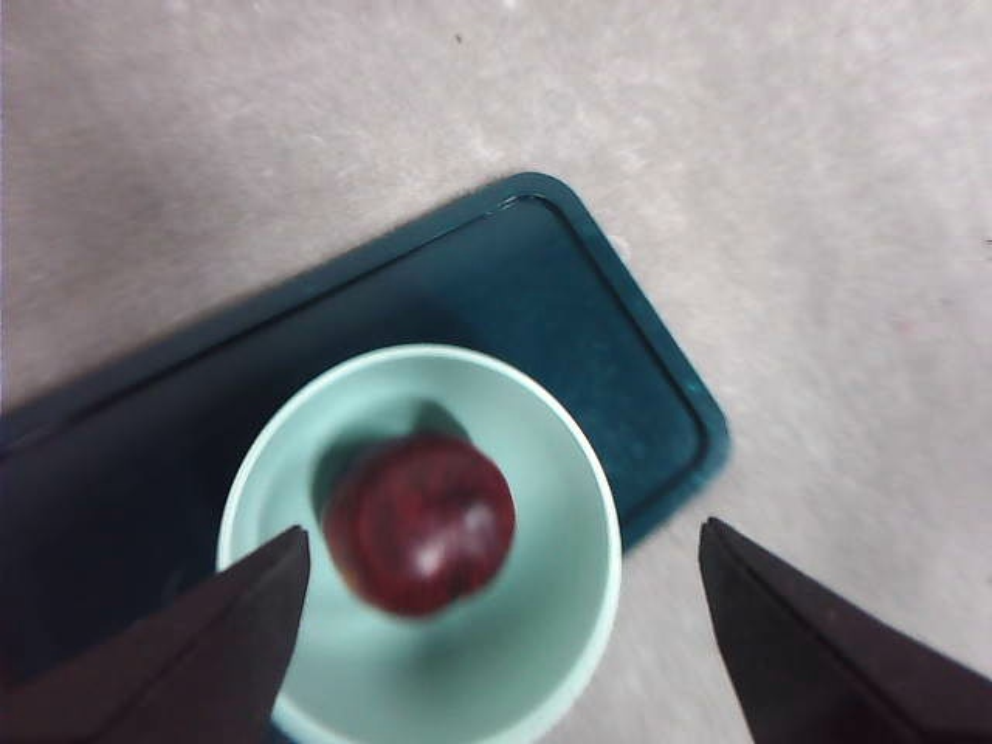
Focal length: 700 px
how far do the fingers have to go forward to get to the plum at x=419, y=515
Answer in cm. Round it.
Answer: Approximately 9cm.
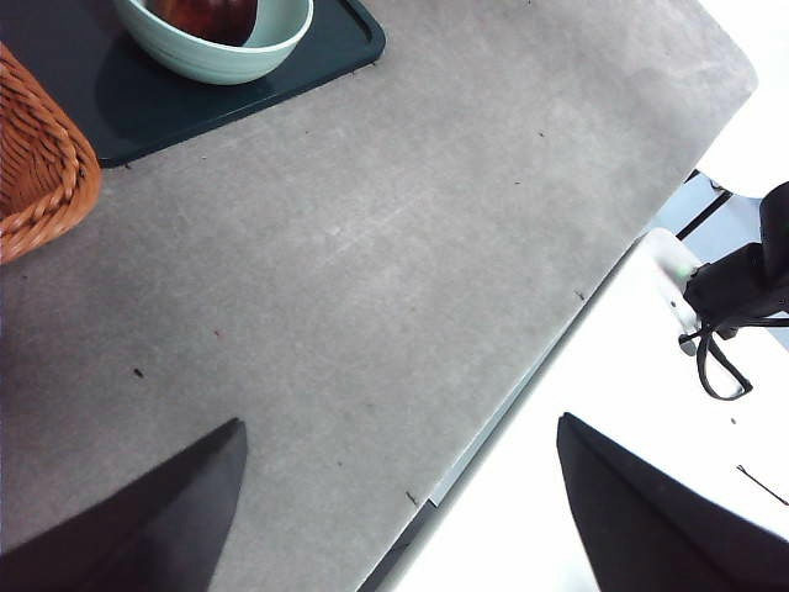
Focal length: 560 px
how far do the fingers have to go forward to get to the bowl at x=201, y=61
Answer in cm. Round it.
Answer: Approximately 24cm.
